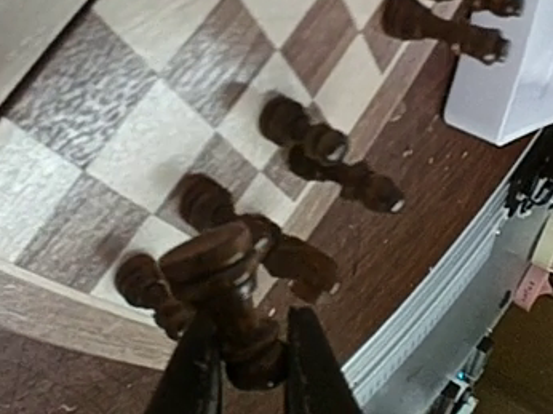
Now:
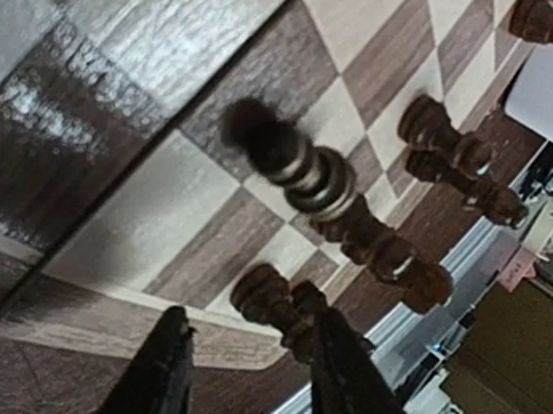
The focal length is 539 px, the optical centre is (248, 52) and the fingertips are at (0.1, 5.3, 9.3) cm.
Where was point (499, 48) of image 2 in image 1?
[378, 50]
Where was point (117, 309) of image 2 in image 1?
[0, 280]
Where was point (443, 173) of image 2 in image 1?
[320, 169]
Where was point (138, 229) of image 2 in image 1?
out of view
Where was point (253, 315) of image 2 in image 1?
[132, 299]
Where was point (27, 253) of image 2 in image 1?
out of view
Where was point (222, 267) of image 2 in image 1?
[94, 251]
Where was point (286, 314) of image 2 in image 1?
[161, 295]
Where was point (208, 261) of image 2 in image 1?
[75, 243]
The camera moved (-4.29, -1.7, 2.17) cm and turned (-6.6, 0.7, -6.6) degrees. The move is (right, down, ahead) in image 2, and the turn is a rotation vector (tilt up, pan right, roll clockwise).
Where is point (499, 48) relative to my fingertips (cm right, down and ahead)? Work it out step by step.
Match in image 1: (378, 50)
Lens distortion: too large to triangulate
Depth ≈ 18.2 cm
Right of the camera ≈ 9.2 cm
Down from the camera ≈ -0.1 cm
Offset = (right, down, depth) − fingertips = (9.2, -0.1, 18.2) − (0.1, 5.3, 9.3) = (9.1, -5.4, 8.9) cm
Between the fingers? no
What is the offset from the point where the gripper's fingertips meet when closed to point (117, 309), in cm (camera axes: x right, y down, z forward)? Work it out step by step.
Match in image 1: (0, 280)
Lens distortion: too large to triangulate
Depth ≈ 9.9 cm
Right of the camera ≈ -2.7 cm
Down from the camera ≈ 5.2 cm
Offset = (right, down, depth) − fingertips = (-2.7, 5.2, 9.9) − (0.1, 5.3, 9.3) = (-2.8, -0.1, 0.6) cm
Between the fingers? maybe
